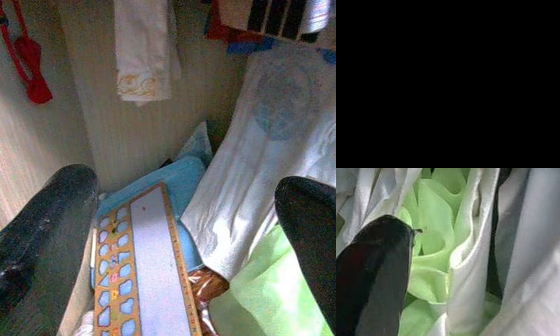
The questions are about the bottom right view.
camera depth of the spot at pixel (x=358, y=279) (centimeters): 6.9
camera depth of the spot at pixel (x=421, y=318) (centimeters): 27.5
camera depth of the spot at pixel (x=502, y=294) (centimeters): 28.0
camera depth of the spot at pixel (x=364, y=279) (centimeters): 6.9
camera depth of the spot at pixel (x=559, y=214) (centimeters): 21.2
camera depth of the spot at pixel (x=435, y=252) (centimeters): 24.9
